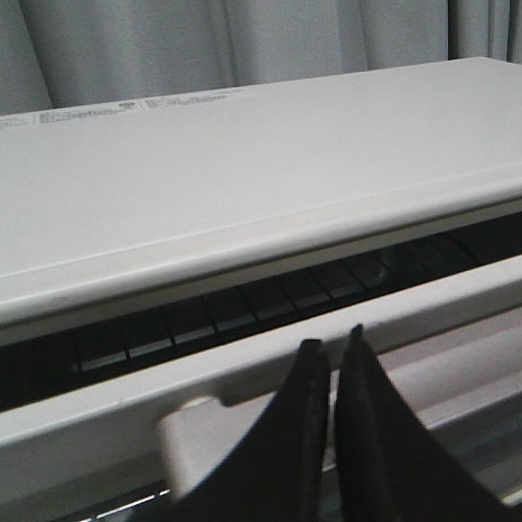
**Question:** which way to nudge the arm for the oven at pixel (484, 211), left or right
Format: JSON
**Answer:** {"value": "right"}

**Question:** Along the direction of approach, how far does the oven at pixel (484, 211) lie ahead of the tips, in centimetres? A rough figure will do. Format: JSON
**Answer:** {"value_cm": 9}

